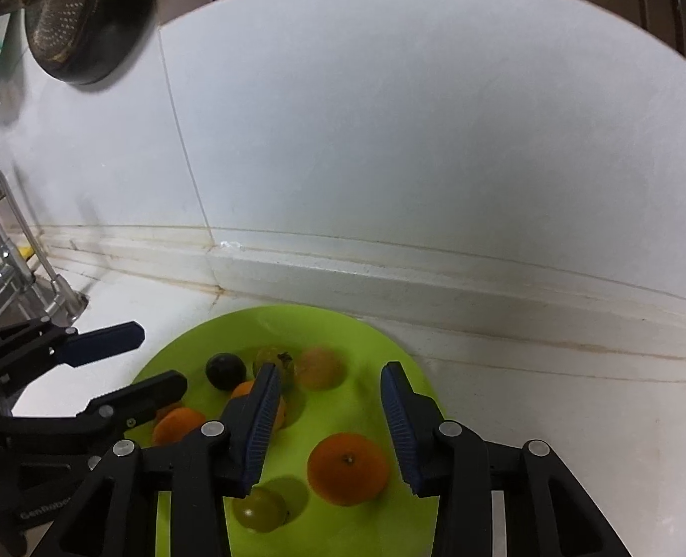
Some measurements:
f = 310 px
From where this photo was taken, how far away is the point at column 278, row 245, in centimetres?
24 centimetres
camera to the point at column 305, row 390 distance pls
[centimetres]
19 centimetres
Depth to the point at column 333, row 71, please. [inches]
6 inches
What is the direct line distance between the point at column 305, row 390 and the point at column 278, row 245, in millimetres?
115 millimetres
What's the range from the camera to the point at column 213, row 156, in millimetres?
203 millimetres
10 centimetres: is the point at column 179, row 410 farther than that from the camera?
yes
